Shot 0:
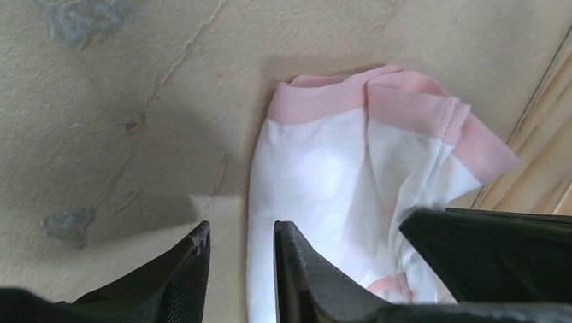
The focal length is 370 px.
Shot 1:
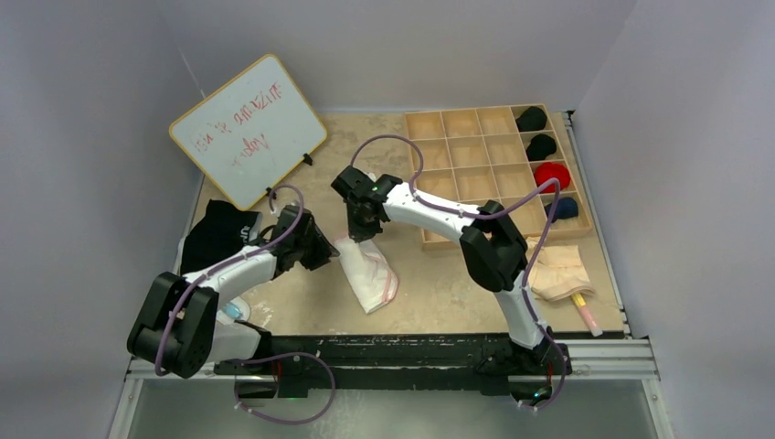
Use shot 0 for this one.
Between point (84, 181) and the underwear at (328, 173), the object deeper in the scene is the underwear at (328, 173).
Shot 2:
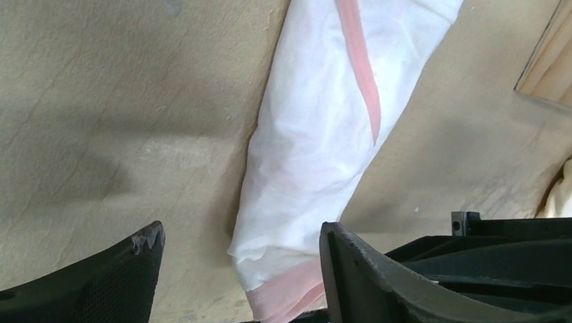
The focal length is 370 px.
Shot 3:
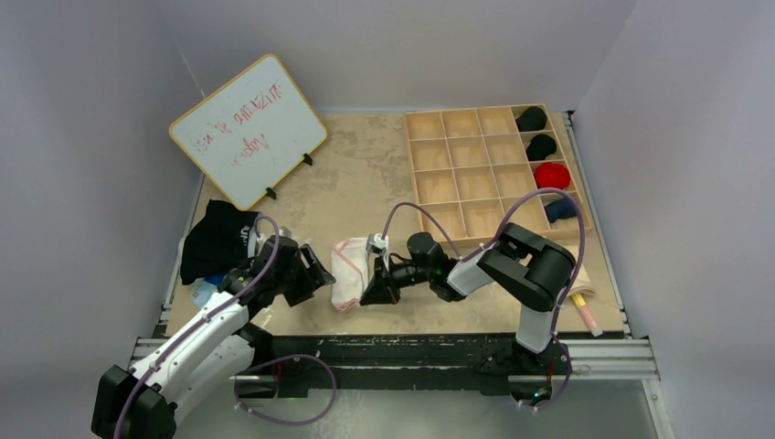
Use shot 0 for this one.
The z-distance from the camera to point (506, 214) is 14.2 centimetres.
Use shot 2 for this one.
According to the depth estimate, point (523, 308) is 17.9 centimetres from the camera.
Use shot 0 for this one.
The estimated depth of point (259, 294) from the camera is 18.9 centimetres.
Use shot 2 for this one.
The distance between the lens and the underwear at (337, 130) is 18.7 centimetres.
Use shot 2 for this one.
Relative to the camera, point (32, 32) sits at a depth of 11.5 centimetres.
